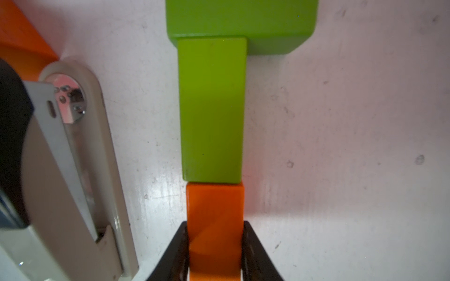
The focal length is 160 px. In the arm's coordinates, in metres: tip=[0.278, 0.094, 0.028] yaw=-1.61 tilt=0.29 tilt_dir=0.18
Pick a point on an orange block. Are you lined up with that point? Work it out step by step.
Orange block: pixel (215, 202)
Going straight down, the gripper lands at: (219, 230)
Gap right in the picture ≈ -0.001 m
Gap up in the picture ≈ 0.023 m
Picture right, in the arm's axes = (cos(yaw), sin(yaw)) = (cos(-1.61), sin(-1.61)) = (-0.039, -0.999)
Picture up, in the arm's axes = (-sin(yaw), cos(yaw)) = (0.999, -0.039)
Move = gap right · picture right + gap up · picture up = -0.001 · (-0.039, -0.999) + 0.023 · (0.999, -0.039) = (0.023, 0.000) m
Goal = tip + move = (0.278, 0.094) + (0.023, 0.000) = (0.301, 0.094) m
Distance to move = √(0.023² + 0.000²) = 0.023 m
Lined up (within 0.02 m)? 0.023 ≥ 0.02, so no
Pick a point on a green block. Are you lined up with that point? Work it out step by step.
Green block: pixel (211, 109)
Going straight down, the gripper lands at: (219, 230)
Gap right in the picture ≈ -0.004 m
Gap up in the picture ≈ 0.067 m
Picture right, in the arm's axes = (cos(yaw), sin(yaw)) = (cos(-1.61), sin(-1.61)) = (-0.039, -0.999)
Picture up, in the arm's axes = (-sin(yaw), cos(yaw)) = (0.999, -0.039)
Move = gap right · picture right + gap up · picture up = -0.004 · (-0.039, -0.999) + 0.067 · (0.999, -0.039) = (0.067, 0.001) m
Goal = tip + move = (0.278, 0.094) + (0.067, 0.001) = (0.345, 0.095) m
Distance to move = √(0.067² + 0.001²) = 0.067 m
Lined up (within 0.02 m)? 0.067 ≥ 0.02, so no
